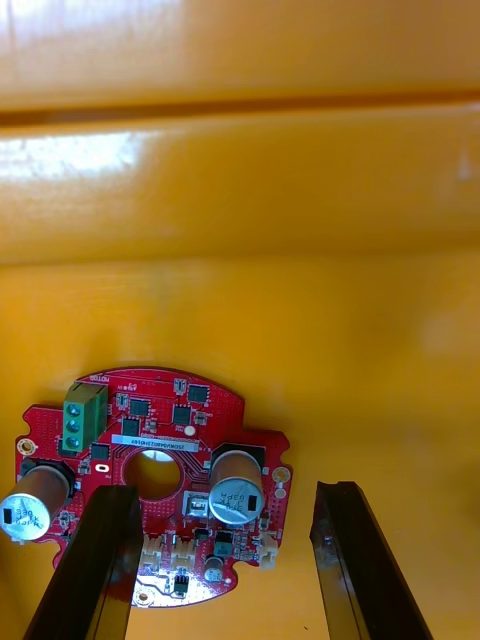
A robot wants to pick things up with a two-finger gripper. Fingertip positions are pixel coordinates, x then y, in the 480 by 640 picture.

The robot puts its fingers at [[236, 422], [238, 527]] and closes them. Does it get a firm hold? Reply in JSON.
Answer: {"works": true}

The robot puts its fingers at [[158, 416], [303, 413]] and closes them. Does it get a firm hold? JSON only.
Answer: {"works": false, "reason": "misses"}

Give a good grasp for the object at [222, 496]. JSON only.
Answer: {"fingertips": [[175, 476], [294, 476]]}

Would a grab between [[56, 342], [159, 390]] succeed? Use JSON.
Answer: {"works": false, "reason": "slips"}

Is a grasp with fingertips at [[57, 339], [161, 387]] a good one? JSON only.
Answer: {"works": false, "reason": "slips"}

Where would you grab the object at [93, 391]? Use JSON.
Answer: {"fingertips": [[40, 409], [139, 411]]}

